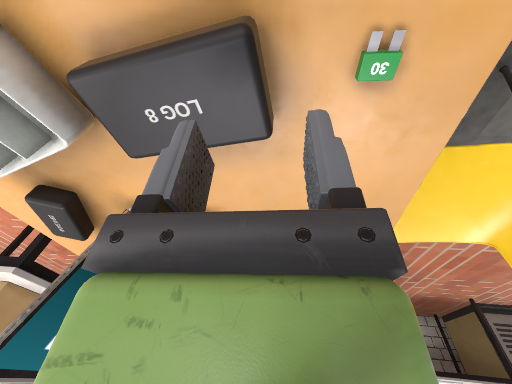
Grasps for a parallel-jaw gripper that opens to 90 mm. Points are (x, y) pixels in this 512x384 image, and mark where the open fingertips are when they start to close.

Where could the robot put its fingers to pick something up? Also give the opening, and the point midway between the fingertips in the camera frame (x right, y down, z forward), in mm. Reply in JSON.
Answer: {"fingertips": [[346, 55], [413, 56]], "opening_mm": 52, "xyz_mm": [100, -110, 172]}

